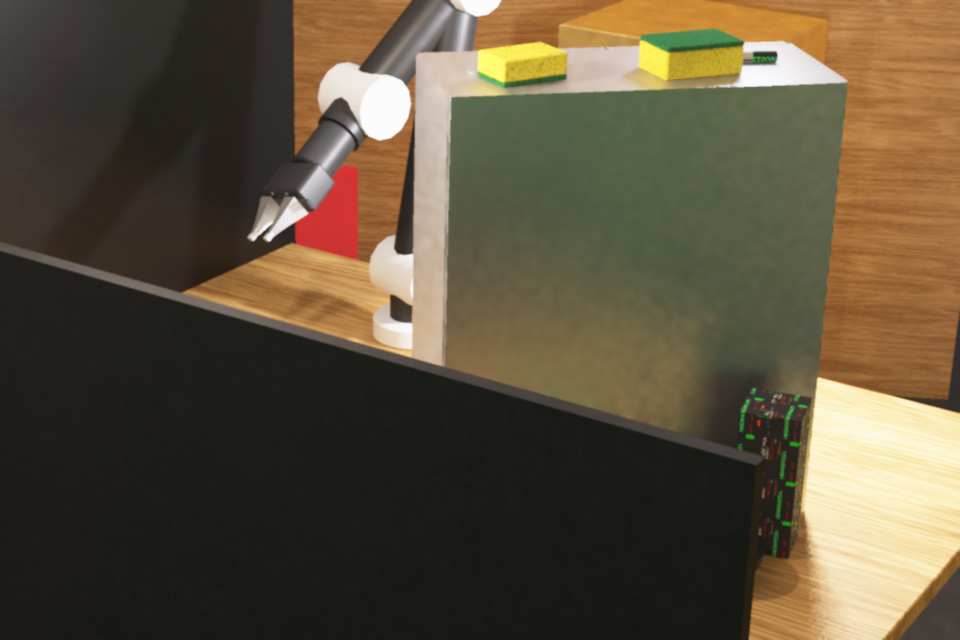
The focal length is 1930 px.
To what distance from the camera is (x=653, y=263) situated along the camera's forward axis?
7.623 ft

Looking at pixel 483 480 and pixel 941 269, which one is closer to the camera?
pixel 483 480

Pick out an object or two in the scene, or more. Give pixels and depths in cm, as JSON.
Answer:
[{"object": "battery", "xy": [760, 56], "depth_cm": 235.9}]

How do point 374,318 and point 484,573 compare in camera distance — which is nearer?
point 484,573

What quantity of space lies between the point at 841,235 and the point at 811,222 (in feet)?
8.658

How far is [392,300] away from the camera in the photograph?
2979 mm

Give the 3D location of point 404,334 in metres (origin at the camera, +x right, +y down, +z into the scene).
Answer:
(-0.115, 0.022, 2.953)

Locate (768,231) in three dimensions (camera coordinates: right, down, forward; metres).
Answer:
(0.350, -0.107, 2.343)

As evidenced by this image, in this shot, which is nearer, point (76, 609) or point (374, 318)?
point (76, 609)

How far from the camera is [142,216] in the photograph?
3.034m

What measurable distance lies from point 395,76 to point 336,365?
0.988m

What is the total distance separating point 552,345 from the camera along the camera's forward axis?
2.334 meters

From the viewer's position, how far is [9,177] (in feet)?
9.072

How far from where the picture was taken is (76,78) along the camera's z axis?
111.69 inches

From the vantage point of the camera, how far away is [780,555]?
7.847 feet

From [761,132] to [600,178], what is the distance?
0.663 ft

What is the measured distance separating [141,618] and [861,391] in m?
1.180

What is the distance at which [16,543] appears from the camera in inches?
90.50
